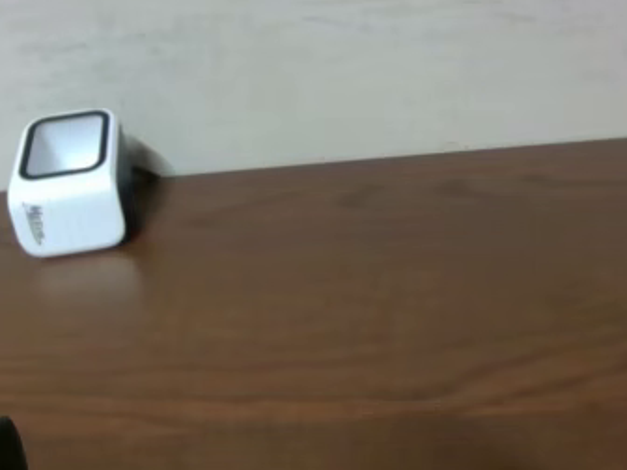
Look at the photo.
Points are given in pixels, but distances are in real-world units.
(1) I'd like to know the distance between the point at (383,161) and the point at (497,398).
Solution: Around 33.8cm.
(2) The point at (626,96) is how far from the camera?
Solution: I'd say 58.9cm.
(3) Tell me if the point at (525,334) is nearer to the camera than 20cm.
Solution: No
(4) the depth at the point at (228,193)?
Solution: It's about 59.5cm away.
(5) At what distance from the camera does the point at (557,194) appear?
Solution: The depth is 51.2cm.
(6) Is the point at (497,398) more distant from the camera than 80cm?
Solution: No
